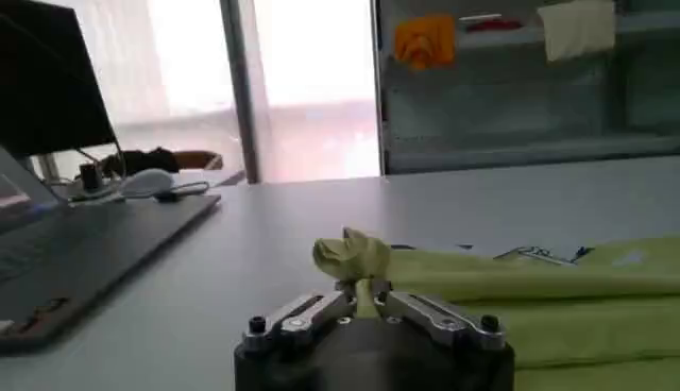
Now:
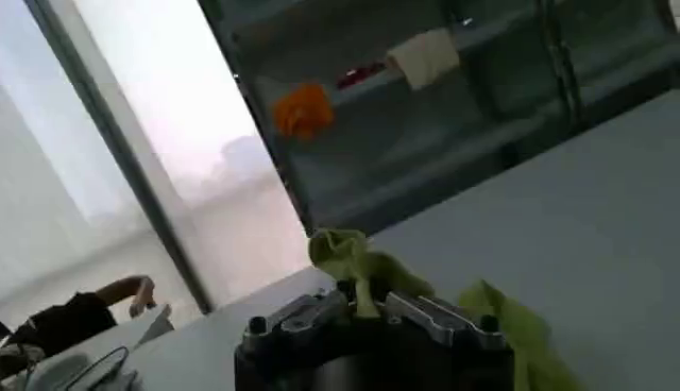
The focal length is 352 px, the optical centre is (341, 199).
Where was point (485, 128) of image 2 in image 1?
[602, 132]
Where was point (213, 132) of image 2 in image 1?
[322, 43]
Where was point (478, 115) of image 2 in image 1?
[598, 118]
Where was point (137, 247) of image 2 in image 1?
[218, 127]
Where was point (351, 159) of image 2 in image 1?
[445, 116]
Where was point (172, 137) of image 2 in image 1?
[283, 35]
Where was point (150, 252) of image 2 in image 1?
[227, 136]
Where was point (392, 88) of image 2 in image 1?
[518, 57]
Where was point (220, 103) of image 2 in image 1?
[339, 16]
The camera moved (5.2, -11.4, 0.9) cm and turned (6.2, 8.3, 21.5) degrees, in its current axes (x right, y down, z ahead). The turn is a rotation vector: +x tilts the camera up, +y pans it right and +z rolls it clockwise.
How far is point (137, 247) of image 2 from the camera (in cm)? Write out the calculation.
Same point in image 1: (218, 127)
Lens distortion: small
With the camera's turn undone = (218, 127) rotated by (-6.2, -8.3, -21.5) degrees = (148, 224)
Disparity in y = 224 - 247 = -23 px
Pixels from centre = 224 - 199 = 25 px
Depth = (focal length * move down - pixels from centre * move ahead) / disparity = (352 * (-11.4) - 25 * 0.9) / (-23) = (-4012.8 - 22.5) / (-23) = -4035.3 / (-23) = 175.4 cm
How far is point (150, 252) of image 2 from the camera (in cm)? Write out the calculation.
Same point in image 1: (227, 136)
Lens distortion: small
With the camera's turn undone = (227, 136) rotated by (-6.2, -8.3, -21.5) degrees = (160, 229)
Disparity in y = 229 - 252 = -23 px
Pixels from centre = 229 - 199 = 30 px
Depth = (focal length * move down - pixels from centre * move ahead) / disparity = (352 * (-11.4) - 30 * 0.9) / (-23) = (-4012.8 - 27) / (-23) = -4039.8 / (-23) = 175.6 cm
